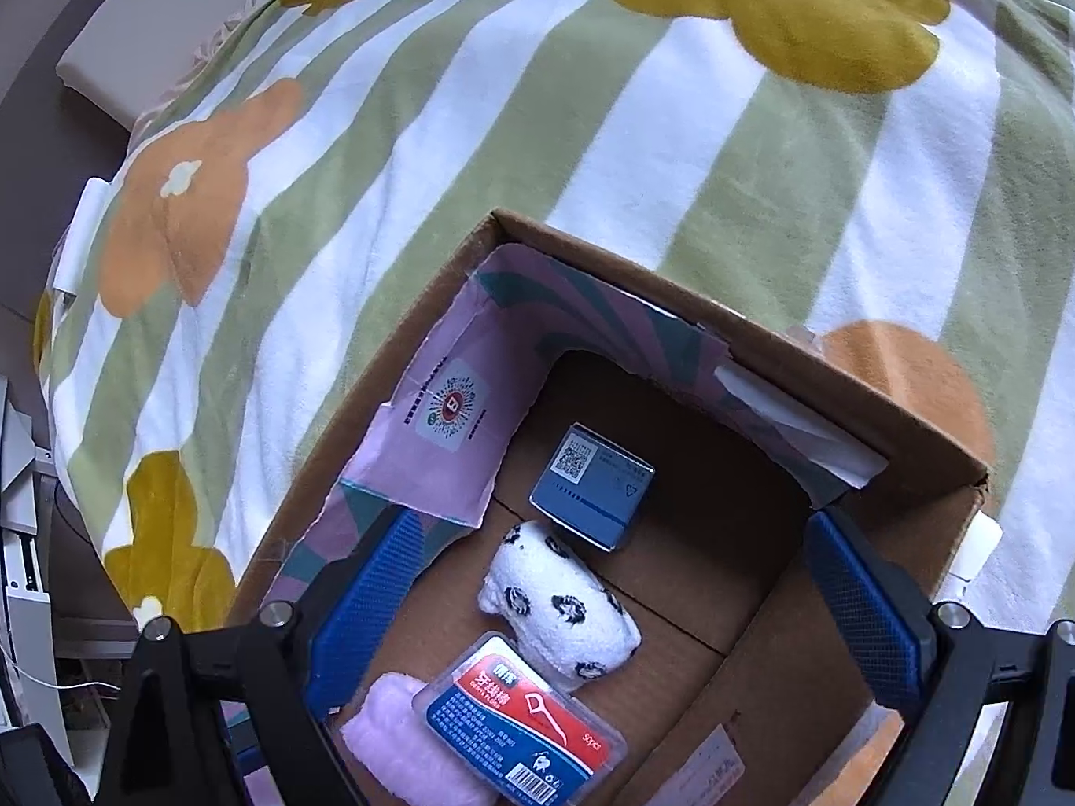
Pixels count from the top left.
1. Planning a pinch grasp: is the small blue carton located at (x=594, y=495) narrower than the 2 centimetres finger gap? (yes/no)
No
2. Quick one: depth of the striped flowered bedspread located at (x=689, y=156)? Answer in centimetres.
22.4 centimetres
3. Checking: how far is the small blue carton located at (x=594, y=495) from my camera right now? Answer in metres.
0.171 metres
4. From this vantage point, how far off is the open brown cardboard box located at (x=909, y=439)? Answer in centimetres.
10.6 centimetres
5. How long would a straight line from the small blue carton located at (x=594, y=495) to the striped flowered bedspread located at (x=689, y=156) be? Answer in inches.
6.7 inches
